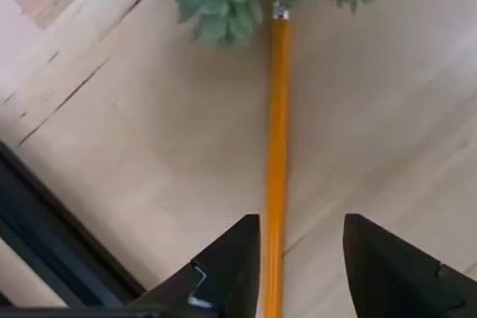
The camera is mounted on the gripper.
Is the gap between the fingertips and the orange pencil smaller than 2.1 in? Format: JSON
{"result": false}
